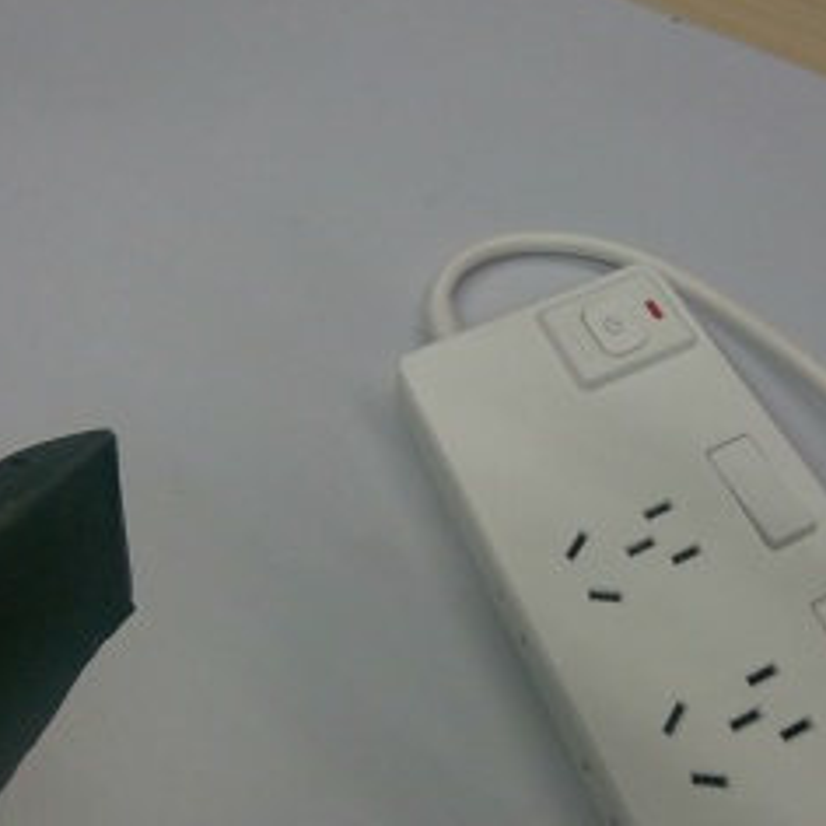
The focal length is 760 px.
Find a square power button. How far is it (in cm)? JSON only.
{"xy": [617, 327], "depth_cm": 21.4}
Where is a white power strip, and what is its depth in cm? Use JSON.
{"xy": [750, 712], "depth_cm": 16.7}
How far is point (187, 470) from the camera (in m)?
0.226
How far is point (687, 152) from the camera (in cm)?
28.3
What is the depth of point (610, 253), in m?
0.252
